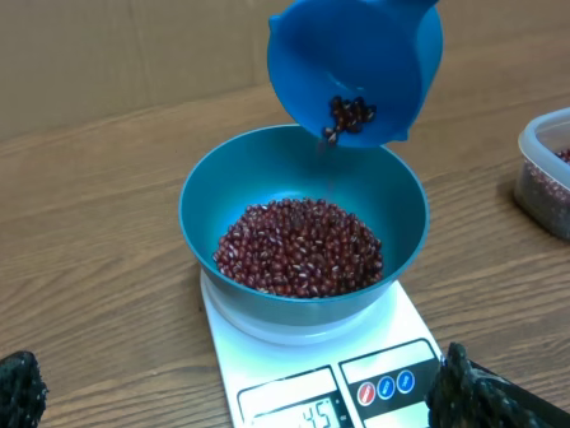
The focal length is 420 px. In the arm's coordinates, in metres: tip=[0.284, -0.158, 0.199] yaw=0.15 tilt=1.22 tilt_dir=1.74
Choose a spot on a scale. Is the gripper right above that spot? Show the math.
Scale: pixel (327, 387)
Where the gripper would land: below the picture
Error right in the picture ≈ 0.050 m
Error up in the picture ≈ 0.075 m
Picture right, in the arm's axes = (cos(yaw), sin(yaw)) = (cos(0.15), sin(0.15)) = (0.989, 0.149)
Picture up, in the arm's axes = (-sin(yaw), cos(yaw)) = (-0.149, 0.989)
Move = error right * picture right + error up * picture up = 0.050 * (0.989, 0.149) + 0.075 * (-0.149, 0.989) = (0.038, 0.082) m
Target = tip + move = (0.284, -0.158) + (0.038, 0.082) = (0.322, -0.076) m
Length of the move = sqrt(0.038^2 + 0.082^2) = 0.090 m
Lined up (within 0.02 m)? 0.090 >= 0.02, so no
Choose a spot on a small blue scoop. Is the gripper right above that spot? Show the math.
Small blue scoop: pixel (353, 57)
Where the gripper would land: below the picture
Error right in the picture ≈ 0.055 m
Error up in the picture ≈ 0.171 m
Picture right, in the arm's axes = (cos(yaw), sin(yaw)) = (cos(0.15), sin(0.15)) = (0.989, 0.149)
Picture up, in the arm's axes = (-sin(yaw), cos(yaw)) = (-0.149, 0.989)
Move = error right * picture right + error up * picture up = 0.055 * (0.989, 0.149) + 0.171 * (-0.149, 0.989) = (0.029, 0.177) m
Target = tip + move = (0.284, -0.158) + (0.029, 0.177) = (0.313, 0.019) m
Length of the move = sqrt(0.029^2 + 0.177^2) = 0.179 m
Lined up (within 0.02 m)? 0.179 >= 0.02, so no
